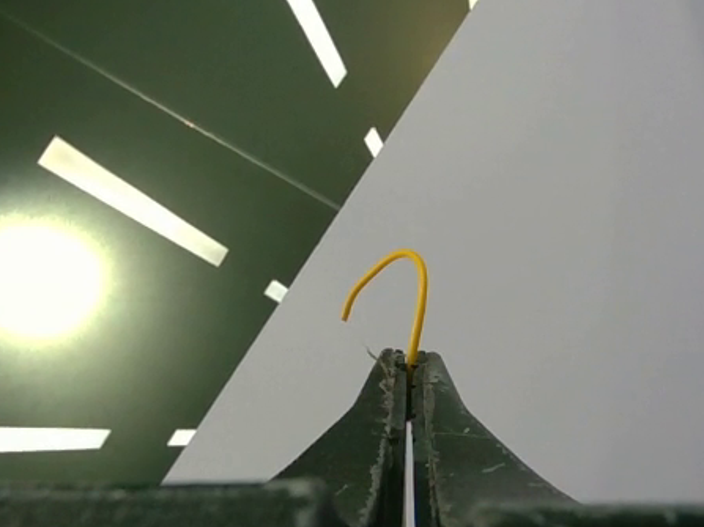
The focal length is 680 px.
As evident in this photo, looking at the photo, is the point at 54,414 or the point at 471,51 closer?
the point at 471,51

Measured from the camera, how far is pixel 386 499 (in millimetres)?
70

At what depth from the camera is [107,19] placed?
113.0 cm

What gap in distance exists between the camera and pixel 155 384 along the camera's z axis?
1.035 metres

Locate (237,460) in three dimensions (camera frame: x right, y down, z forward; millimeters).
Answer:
(-132, 229, 802)

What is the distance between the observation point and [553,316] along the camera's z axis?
0.757 meters

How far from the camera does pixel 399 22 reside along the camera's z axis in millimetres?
1062

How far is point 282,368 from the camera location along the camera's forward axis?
0.812m

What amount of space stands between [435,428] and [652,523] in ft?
0.221

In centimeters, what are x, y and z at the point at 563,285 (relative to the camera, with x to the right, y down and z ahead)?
(24.3, 2.5, 76.1)

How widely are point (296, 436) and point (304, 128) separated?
49.2 centimetres

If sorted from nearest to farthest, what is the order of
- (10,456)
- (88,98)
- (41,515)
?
1. (41,515)
2. (10,456)
3. (88,98)

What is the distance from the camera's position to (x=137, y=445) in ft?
3.368

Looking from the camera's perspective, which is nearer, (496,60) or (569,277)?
(569,277)

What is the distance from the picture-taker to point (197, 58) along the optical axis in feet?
3.616

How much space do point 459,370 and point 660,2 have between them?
51.0 cm

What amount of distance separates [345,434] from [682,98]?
0.813 meters

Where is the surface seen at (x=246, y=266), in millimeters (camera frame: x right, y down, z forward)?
(-157, 5, 1051)

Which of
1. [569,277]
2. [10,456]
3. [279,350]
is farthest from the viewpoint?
[10,456]

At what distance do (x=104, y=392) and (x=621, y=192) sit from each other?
77.7cm

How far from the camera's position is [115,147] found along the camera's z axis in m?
1.090

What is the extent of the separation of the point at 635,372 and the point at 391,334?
27.7cm
